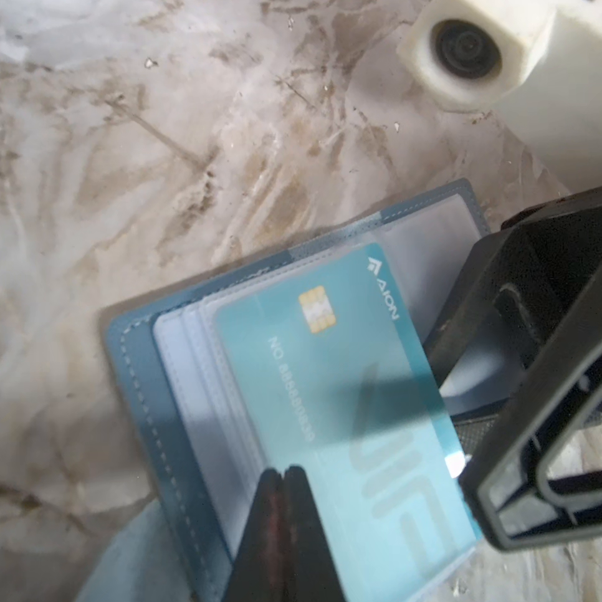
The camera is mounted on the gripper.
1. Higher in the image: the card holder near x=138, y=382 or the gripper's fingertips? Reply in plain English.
In the image, the card holder near x=138, y=382 appears higher than the gripper's fingertips.
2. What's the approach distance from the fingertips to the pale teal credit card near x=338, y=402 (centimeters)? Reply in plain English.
Along where the gripper points, the separation between its tips and the pale teal credit card near x=338, y=402 is 2.0 cm.
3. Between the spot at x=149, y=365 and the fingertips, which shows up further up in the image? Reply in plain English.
In the image, the spot at x=149, y=365 appears further up.
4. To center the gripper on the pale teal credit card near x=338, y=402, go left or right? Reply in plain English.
To bring the tool in line with the pale teal credit card near x=338, y=402, nudge it right.
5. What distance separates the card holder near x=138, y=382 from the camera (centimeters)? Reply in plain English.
The distance from the camera to the card holder near x=138, y=382 is 10.2 cm.
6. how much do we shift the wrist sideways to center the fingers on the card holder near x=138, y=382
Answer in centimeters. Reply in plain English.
Relative to the jaws, the side-to-side position of the card holder near x=138, y=382 is 3.5 cm to the left.
